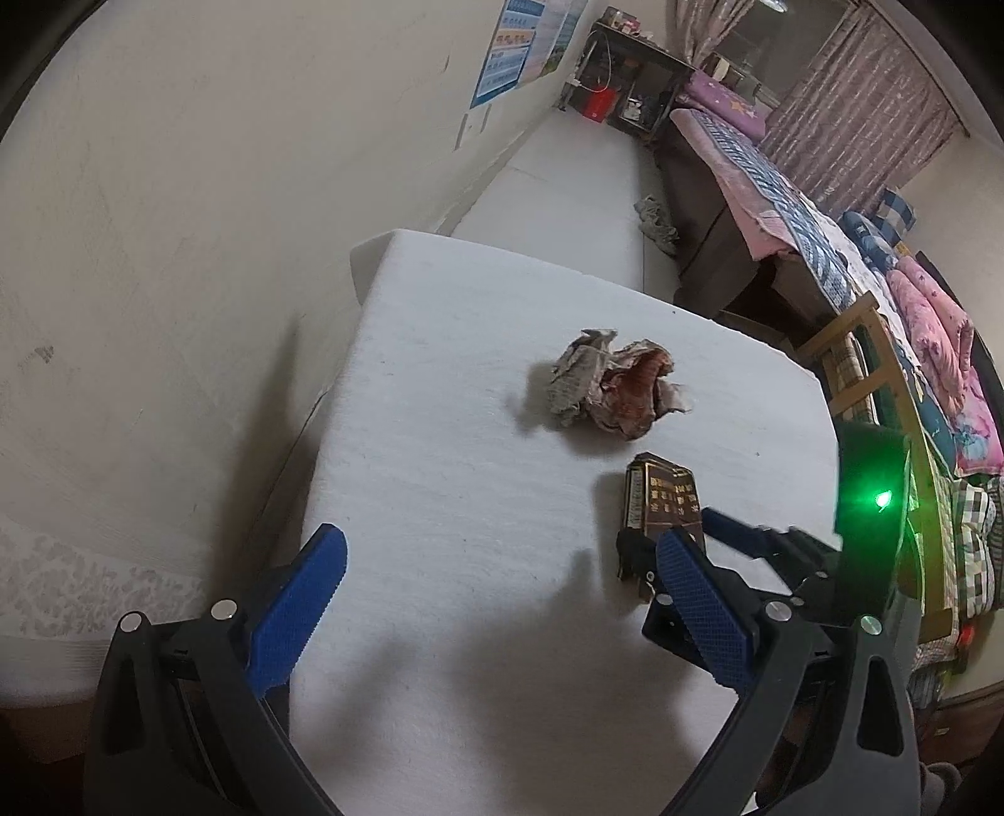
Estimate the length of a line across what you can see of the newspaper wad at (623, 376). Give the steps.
True size: about 5.5 cm
Endpoints: (611, 432), (631, 343)
Apparent size = sqrt((631 - 611)^2 + (432 - 343)^2) = 91 px
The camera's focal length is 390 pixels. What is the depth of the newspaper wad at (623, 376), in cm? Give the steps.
Depth = focal length * true size / apparent size = 390 * 5.5 / 91 = 23.6 cm
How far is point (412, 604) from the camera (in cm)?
17.1
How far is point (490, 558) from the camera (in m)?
0.192
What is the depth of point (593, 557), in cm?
20.8
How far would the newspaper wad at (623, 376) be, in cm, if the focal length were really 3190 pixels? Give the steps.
Depth = focal length * true size / apparent size = 3190 * 5.5 / 91 = 192.8 cm
